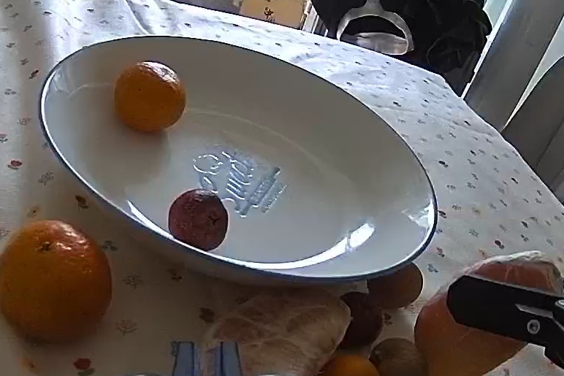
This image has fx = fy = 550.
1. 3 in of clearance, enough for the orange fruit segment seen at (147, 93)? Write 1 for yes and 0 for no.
1
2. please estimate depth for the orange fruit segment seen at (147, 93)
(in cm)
28.3 cm.
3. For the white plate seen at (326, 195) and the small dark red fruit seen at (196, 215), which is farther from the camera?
I'd go with the white plate.
